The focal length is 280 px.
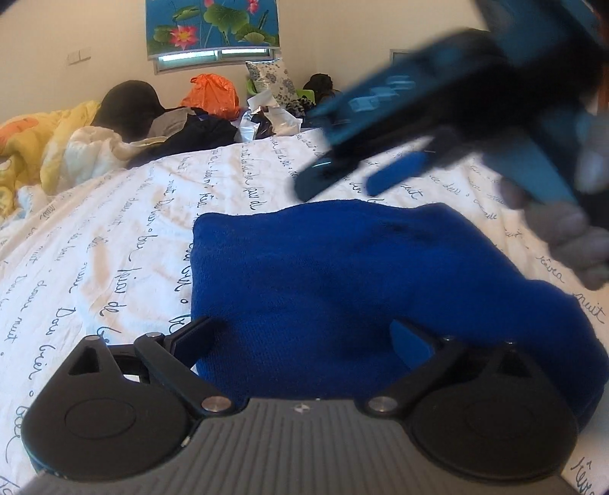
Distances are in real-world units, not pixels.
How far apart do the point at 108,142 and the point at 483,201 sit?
801 mm

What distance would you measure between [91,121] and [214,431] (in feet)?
3.174

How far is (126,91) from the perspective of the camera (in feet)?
2.233

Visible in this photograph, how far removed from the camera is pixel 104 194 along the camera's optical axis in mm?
430

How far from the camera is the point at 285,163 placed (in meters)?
0.461

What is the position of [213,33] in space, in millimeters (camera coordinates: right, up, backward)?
(-701, 1804, -1709)

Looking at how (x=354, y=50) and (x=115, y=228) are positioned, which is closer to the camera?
(x=115, y=228)

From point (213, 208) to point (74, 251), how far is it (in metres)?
0.191

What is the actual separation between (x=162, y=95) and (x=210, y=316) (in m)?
2.249

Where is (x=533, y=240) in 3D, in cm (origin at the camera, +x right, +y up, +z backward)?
(26.2, 1.6, -23.7)

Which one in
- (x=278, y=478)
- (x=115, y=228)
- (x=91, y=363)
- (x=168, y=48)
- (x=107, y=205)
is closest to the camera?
(x=278, y=478)

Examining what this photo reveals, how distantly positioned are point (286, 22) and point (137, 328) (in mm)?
2965

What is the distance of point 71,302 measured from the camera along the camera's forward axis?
0.638 feet

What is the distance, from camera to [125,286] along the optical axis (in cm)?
21.2

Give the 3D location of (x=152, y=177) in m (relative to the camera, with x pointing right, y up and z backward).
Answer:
(-0.275, 0.144, -0.466)

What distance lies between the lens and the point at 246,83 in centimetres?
214.0

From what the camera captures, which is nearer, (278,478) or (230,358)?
(278,478)

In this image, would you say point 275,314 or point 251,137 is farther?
point 251,137

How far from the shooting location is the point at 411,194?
1.113 feet

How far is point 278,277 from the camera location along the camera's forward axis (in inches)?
6.66

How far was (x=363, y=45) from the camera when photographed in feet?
6.781

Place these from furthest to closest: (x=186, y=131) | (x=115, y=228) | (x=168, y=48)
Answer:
(x=168, y=48) → (x=186, y=131) → (x=115, y=228)

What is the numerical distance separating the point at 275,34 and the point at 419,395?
9.545 ft
